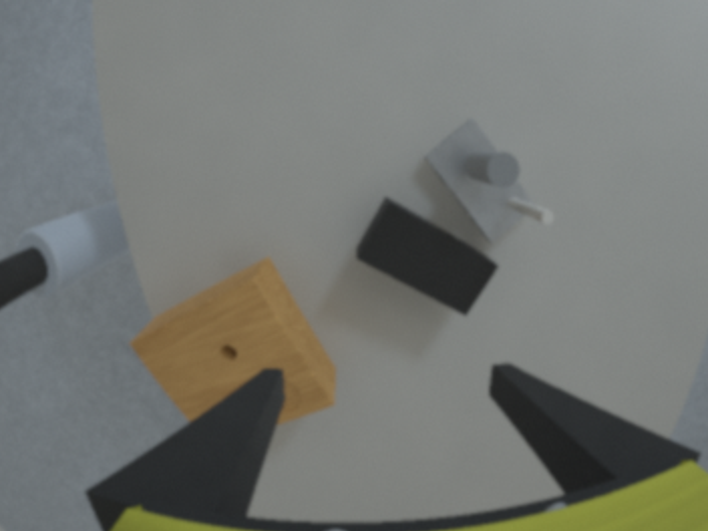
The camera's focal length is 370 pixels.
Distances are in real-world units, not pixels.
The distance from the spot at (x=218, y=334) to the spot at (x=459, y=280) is 221 mm.
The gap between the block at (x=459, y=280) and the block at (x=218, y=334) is 79 mm.
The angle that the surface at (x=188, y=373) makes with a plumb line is 90°.
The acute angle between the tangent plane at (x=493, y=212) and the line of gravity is 90°.
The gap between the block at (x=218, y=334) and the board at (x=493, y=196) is 173 mm.
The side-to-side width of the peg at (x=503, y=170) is 28 mm.
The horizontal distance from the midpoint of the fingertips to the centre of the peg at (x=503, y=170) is 125 mm.
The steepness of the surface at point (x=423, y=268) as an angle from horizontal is 0°.
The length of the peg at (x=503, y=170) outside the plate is 56 mm.
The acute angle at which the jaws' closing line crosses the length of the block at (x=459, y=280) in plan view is 28°.
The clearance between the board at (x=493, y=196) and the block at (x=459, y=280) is 13 mm.
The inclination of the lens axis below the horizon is 72°.
